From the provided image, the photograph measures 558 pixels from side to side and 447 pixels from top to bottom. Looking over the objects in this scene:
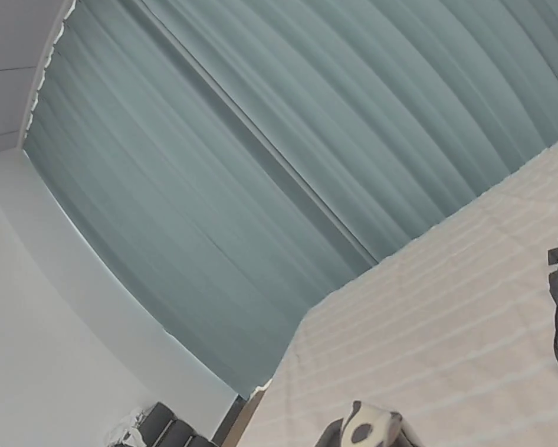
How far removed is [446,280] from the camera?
656mm

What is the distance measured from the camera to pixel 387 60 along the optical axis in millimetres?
1143

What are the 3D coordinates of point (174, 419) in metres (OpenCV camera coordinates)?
(-0.807, 1.347, 1.920)

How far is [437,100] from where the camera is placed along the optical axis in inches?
43.60

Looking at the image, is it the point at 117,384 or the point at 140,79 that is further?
the point at 117,384

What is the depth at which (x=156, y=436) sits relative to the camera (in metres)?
1.760

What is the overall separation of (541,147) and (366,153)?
76.9 centimetres

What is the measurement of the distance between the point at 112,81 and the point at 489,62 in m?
1.993

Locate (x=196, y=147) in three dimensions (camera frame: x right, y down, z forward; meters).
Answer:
(-0.446, -0.403, 1.643)

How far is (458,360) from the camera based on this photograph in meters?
0.416

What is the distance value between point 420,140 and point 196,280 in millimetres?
1555

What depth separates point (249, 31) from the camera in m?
1.335

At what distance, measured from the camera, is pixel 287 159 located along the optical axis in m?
1.459

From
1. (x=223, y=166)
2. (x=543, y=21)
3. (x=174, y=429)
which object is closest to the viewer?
(x=543, y=21)

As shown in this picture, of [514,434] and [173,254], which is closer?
[514,434]

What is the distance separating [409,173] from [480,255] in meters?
0.703

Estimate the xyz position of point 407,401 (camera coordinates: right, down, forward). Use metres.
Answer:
(0.208, 0.303, 0.431)

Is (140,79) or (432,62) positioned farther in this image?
(140,79)

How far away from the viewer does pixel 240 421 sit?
2.075 metres

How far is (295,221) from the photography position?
1550mm

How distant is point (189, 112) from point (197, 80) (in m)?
0.171

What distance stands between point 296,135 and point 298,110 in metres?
0.115

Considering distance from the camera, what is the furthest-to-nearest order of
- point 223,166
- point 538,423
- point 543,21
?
point 223,166, point 543,21, point 538,423
